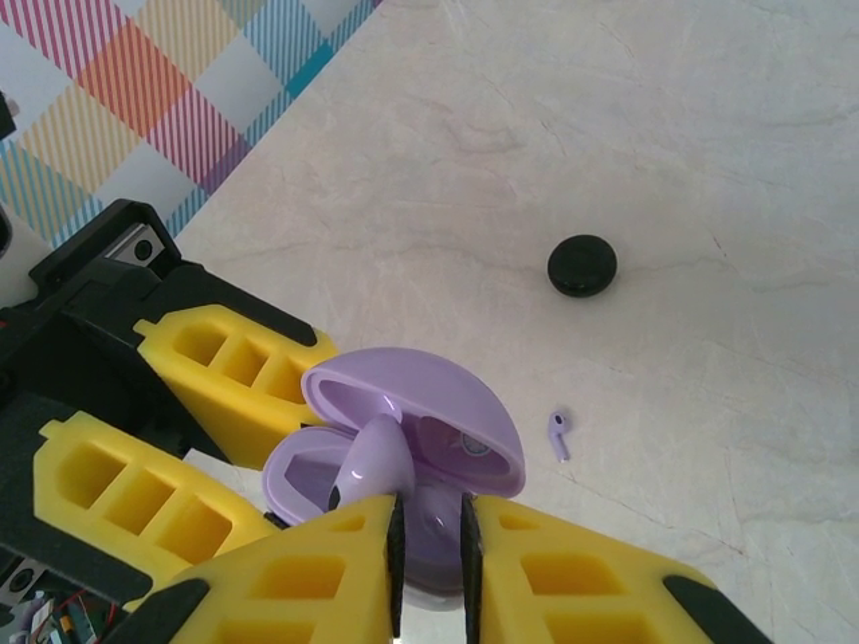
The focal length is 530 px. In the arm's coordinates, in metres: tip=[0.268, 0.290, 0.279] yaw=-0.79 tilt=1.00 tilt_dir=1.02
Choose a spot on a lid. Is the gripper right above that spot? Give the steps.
Lid: pixel (461, 435)
Going straight down, the gripper lands at: (438, 525)
Error right in the picture ~ 0.006 m
Error up in the picture ~ 0.016 m
Picture right, in the arm's axes = (cos(yaw), sin(yaw)) = (cos(-0.79), sin(-0.79)) = (0.704, -0.710)
Picture up, in the arm's axes = (-sin(yaw), cos(yaw)) = (0.710, 0.704)
Move = error right * picture right + error up * picture up = 0.006 * (0.704, -0.710) + 0.016 * (0.710, 0.704) = (0.016, 0.007) m
Target = tip + move = (0.268, 0.290) + (0.016, 0.007) = (0.284, 0.297) m
Distance to move = sqrt(0.016**2 + 0.007**2) = 0.017 m
Lined up (within 0.02 m)? 0.017 < 0.02, so yes
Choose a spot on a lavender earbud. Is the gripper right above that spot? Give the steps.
Lavender earbud: pixel (559, 423)
Going straight down, the gripper lands at: (438, 525)
Error right in the picture ~ -0.008 m (measured parallel to the ground, though from here the point appears right of the landing spot)
Error up in the picture ~ 0.096 m
Picture right, in the arm's axes = (cos(yaw), sin(yaw)) = (cos(-0.79), sin(-0.79)) = (0.704, -0.710)
Picture up, in the arm's axes = (-sin(yaw), cos(yaw)) = (0.710, 0.704)
Move = error right * picture right + error up * picture up = -0.008 * (0.704, -0.710) + 0.096 * (0.710, 0.704) = (0.063, 0.073) m
Target = tip + move = (0.268, 0.290) + (0.063, 0.073) = (0.331, 0.363) m
Distance to move = sqrt(0.063**2 + 0.073**2) = 0.096 m
Lined up (within 0.02 m)? 0.096 >= 0.02, so no
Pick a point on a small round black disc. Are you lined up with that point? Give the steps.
Small round black disc: pixel (583, 262)
Going straight down, the gripper lands at: (438, 525)
Error right in the picture ~ 0.027 m
Error up in the picture ~ 0.207 m
Picture right, in the arm's axes = (cos(yaw), sin(yaw)) = (cos(-0.79), sin(-0.79)) = (0.704, -0.710)
Picture up, in the arm's axes = (-sin(yaw), cos(yaw)) = (0.710, 0.704)
Move = error right * picture right + error up * picture up = 0.027 * (0.704, -0.710) + 0.207 * (0.710, 0.704) = (0.166, 0.127) m
Target = tip + move = (0.268, 0.290) + (0.166, 0.127) = (0.434, 0.417) m
Distance to move = sqrt(0.166**2 + 0.127**2) = 0.209 m
Lined up (within 0.02 m)? 0.209 >= 0.02, so no
